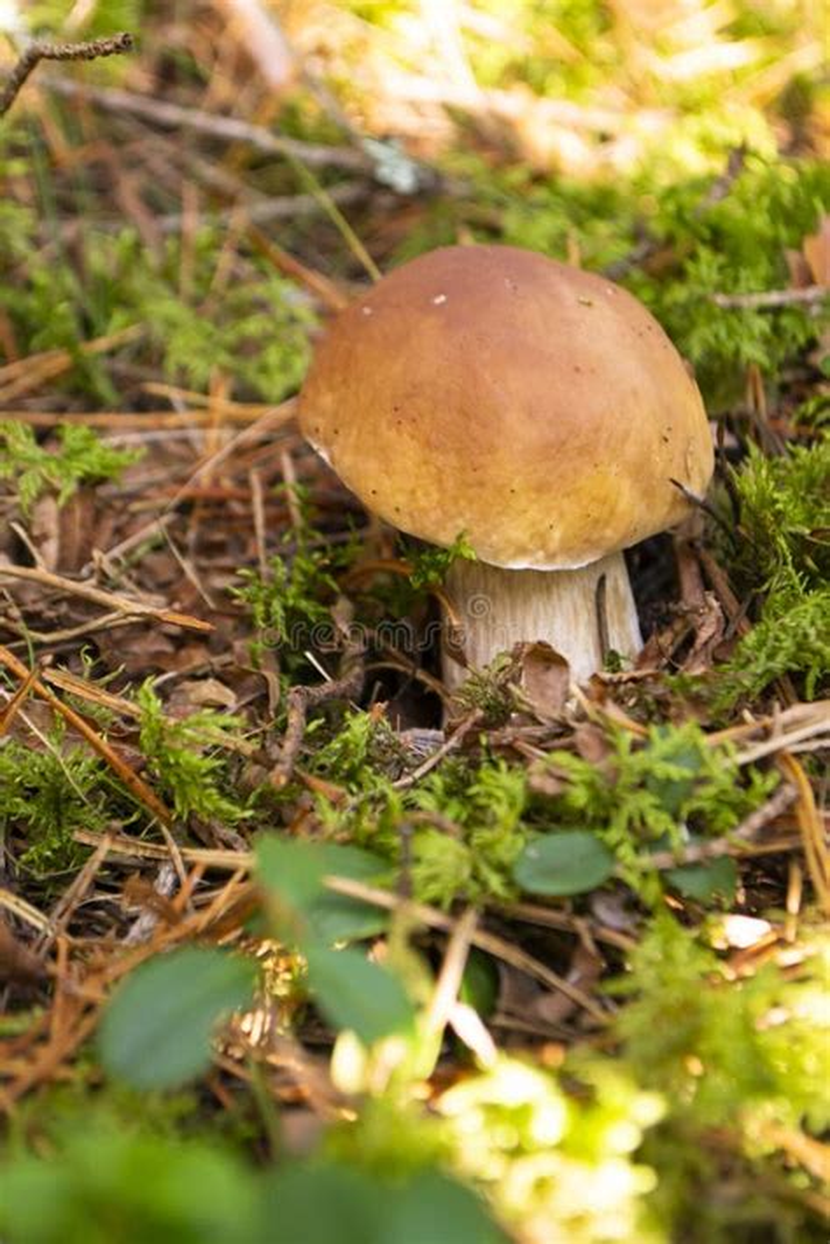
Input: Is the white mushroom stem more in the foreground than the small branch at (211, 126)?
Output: Yes.
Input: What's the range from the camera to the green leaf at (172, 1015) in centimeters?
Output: Estimated at 20.4 cm.
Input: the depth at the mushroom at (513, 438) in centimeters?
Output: Estimated at 25.7 cm.
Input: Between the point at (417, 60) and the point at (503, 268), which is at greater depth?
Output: That's the point at (417, 60).
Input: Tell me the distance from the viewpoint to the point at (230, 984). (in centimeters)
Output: 20.8 cm from the camera.
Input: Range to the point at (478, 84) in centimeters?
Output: Its depth is about 42.9 cm.
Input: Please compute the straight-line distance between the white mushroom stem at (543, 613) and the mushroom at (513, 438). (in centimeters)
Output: Around 3.9 cm, point to point.
